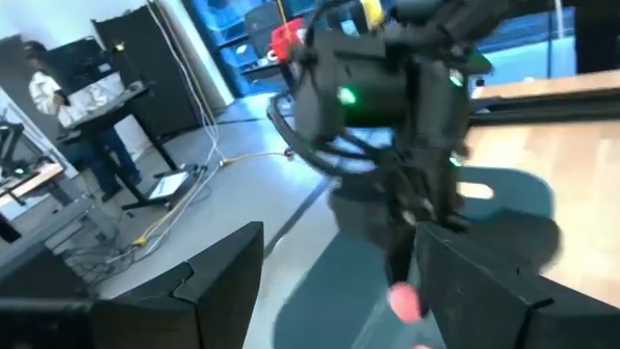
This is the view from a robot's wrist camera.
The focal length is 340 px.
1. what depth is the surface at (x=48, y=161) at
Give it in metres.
2.70 m.
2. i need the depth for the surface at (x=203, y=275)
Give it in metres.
0.07 m.
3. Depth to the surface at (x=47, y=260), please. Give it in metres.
2.31 m.
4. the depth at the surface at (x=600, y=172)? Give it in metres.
0.45 m.
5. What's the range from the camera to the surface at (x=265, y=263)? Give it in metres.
2.03 m.
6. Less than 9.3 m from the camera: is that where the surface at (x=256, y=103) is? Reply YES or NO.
YES.
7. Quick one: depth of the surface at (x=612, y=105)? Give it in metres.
0.52 m.
